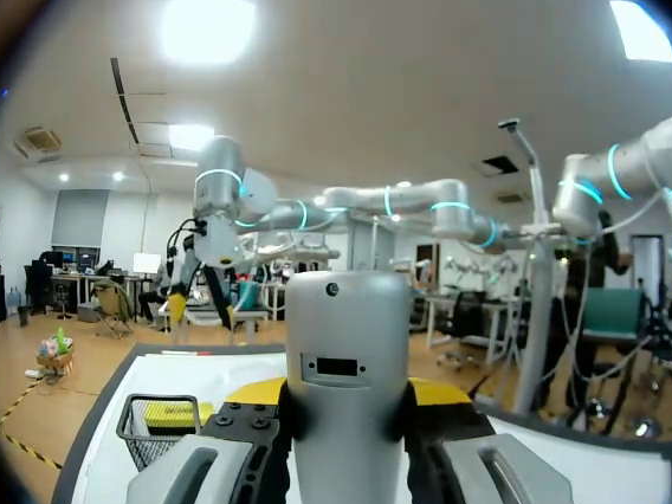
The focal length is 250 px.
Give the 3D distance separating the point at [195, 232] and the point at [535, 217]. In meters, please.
1.16
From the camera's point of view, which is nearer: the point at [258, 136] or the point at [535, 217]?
point at [535, 217]
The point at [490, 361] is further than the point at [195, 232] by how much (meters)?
2.03
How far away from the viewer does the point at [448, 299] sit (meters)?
3.13
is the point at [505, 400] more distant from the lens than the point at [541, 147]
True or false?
false
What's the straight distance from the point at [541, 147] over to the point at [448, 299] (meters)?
2.38
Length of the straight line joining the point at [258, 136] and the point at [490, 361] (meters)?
3.99
